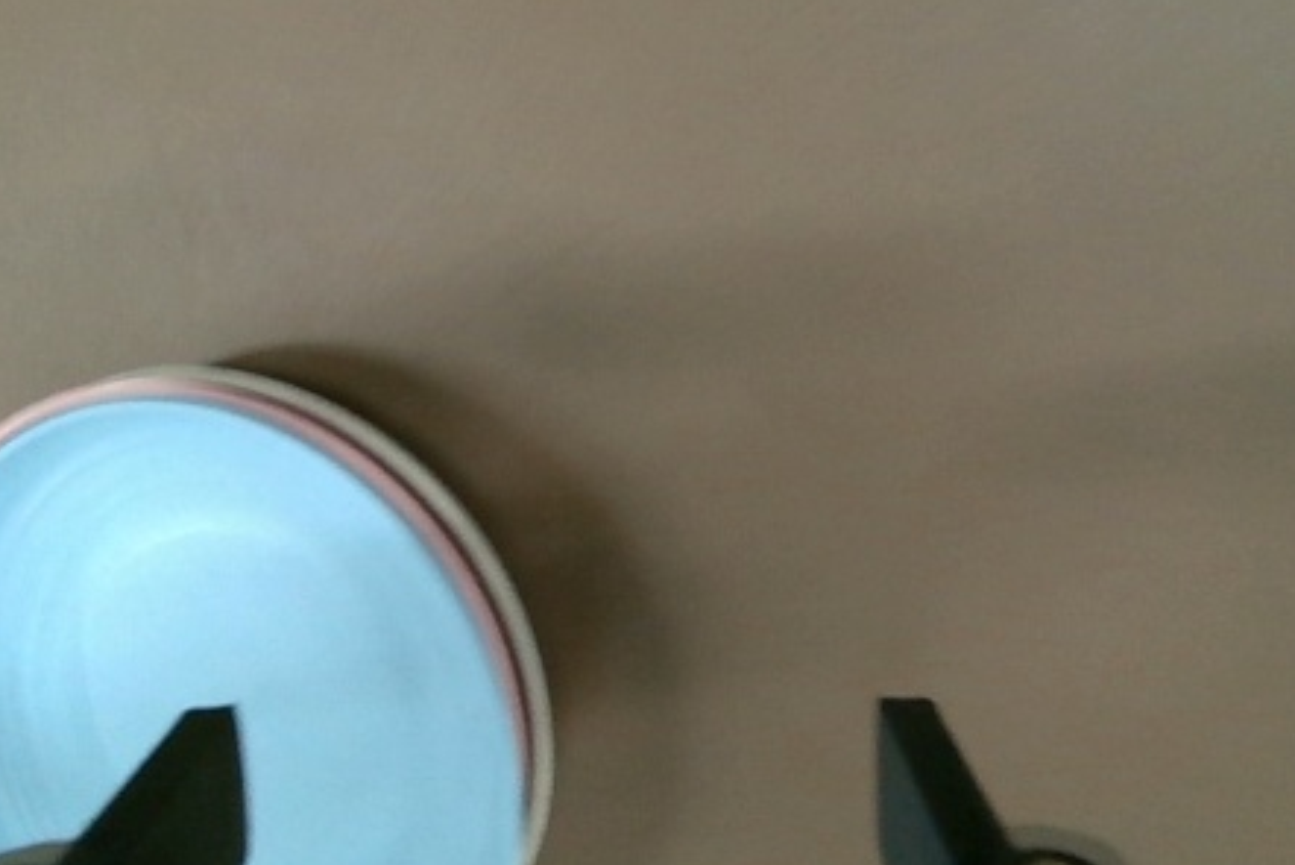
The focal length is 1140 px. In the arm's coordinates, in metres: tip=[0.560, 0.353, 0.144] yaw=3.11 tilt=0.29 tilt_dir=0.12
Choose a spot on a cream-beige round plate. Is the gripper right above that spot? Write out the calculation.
Cream-beige round plate: pixel (534, 690)
Where the gripper would land: (745, 454)
Gap right in the image ~ -0.051 m
Gap up in the image ~ -0.061 m
Image right, in the arm's axes = (cos(yaw), sin(yaw)) = (cos(3.11), sin(3.11)) = (-1.000, 0.032)
Image up, in the arm's axes = (-sin(yaw), cos(yaw)) = (-0.032, -1.000)
Move = gap right * image right + gap up * image up = -0.051 * (-1.000, 0.032) + (-0.061) * (-0.032, -1.000) = (0.053, 0.059) m
Target = tip + move = (0.560, 0.353) + (0.053, 0.059) = (0.613, 0.412) m
Length of the move = sqrt(0.053**2 + 0.059**2) = 0.079 m
Lined up (within 0.02 m)? 0.079 >= 0.02, so no
